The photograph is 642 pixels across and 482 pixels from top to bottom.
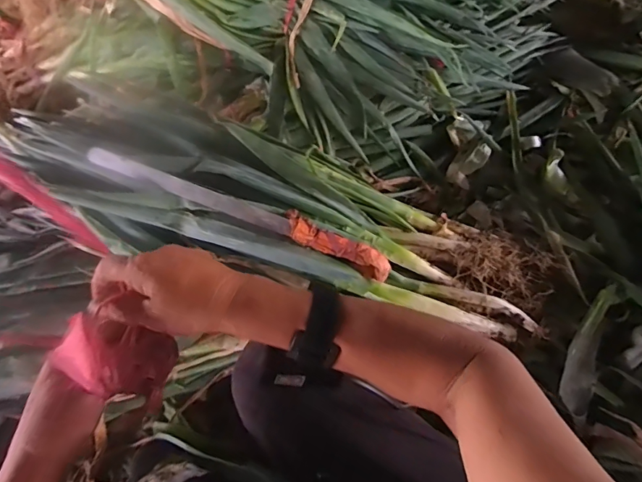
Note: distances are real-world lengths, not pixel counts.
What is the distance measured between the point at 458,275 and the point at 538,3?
0.720m

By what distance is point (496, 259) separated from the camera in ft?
2.530

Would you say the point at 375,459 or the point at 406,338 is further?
the point at 375,459

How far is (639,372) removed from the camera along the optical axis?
2.518ft

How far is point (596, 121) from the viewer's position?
39.20 inches

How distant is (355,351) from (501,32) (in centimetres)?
94.2

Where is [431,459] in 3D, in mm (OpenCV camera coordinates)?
(112, 216, 440)

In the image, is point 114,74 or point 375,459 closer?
point 375,459

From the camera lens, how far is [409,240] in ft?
2.614

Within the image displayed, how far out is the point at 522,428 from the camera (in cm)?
26.1

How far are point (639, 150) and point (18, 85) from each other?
4.624 feet

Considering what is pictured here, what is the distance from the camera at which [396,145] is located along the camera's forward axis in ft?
3.060

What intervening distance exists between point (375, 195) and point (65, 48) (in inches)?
31.44

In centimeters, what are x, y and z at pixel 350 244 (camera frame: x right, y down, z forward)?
(5.1, 0.4, 71.3)

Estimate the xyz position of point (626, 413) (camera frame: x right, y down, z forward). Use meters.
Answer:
(0.529, 0.296, 0.735)

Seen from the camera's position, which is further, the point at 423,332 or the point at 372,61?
the point at 372,61

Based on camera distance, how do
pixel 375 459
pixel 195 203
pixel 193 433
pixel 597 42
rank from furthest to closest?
pixel 597 42
pixel 193 433
pixel 195 203
pixel 375 459

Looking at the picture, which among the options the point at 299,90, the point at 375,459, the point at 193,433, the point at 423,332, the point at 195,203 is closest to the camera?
the point at 423,332

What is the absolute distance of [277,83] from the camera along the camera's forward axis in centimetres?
86.7

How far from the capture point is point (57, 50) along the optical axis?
0.998 m

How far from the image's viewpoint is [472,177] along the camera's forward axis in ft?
3.309

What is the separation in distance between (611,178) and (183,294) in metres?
0.952

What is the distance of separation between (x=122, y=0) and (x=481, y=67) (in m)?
0.790
